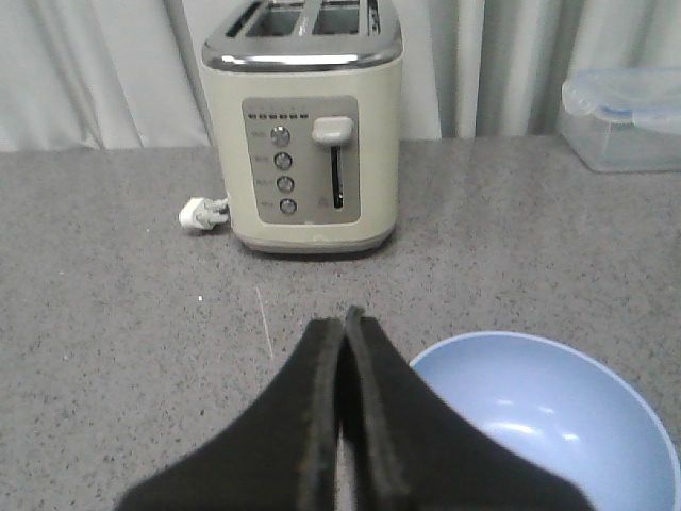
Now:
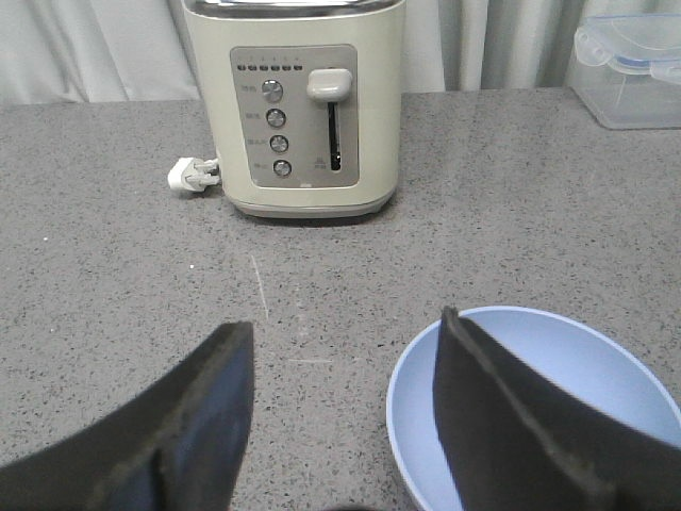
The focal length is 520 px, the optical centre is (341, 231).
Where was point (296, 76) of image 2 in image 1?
[302, 123]
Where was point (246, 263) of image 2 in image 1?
[252, 295]
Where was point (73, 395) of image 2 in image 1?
[85, 418]
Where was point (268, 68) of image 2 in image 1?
[277, 117]
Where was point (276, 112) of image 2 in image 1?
[283, 155]
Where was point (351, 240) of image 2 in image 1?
[353, 273]
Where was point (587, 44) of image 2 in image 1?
[574, 96]
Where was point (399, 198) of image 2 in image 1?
[398, 235]
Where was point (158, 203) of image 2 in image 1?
[168, 240]
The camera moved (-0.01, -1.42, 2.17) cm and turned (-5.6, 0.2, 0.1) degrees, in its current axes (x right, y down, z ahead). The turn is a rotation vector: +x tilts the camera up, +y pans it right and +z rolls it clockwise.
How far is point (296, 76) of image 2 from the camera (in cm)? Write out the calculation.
Match in image 1: (302, 123)
Lens distortion: small
Corrected for the turn = (302, 123) rotated by (5.6, -0.2, -0.1) degrees = (299, 69)
Disparity in y = 69 − 76 = -7 px, too small to triangulate
Depth by eye ≈ 34.4 cm
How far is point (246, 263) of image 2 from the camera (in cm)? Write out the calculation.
Match in image 1: (252, 295)
Lens distortion: small
Corrected for the turn = (252, 295) rotated by (5.6, -0.2, -0.1) degrees = (251, 244)
Disparity in y = 244 − 263 = -19 px
Pixels from centre = 244 − 231 = 13 px
Depth = (focal length × move down − pixels from centre × move ahead) ÷ disparity = (520 × (-1.42) − 13 × 2.17) ÷ (-19) = (-738.4 − 28.21) ÷ (-19) = -766.61 ÷ (-19) = 40.3 cm
